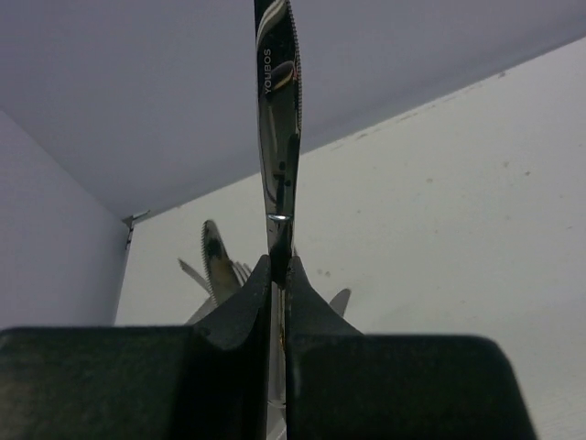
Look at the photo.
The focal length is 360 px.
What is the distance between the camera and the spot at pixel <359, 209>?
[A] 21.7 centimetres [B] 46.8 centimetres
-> [B] 46.8 centimetres
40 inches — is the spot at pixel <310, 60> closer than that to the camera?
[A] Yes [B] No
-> [A] Yes
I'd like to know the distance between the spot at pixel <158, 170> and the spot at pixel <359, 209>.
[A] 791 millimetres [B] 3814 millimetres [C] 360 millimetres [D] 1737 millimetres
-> [C] 360 millimetres
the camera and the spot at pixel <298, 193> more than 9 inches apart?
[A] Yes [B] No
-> [A] Yes
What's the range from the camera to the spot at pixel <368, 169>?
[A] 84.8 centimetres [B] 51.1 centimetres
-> [B] 51.1 centimetres
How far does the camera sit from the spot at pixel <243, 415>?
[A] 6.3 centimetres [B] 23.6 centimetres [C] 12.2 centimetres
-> [A] 6.3 centimetres
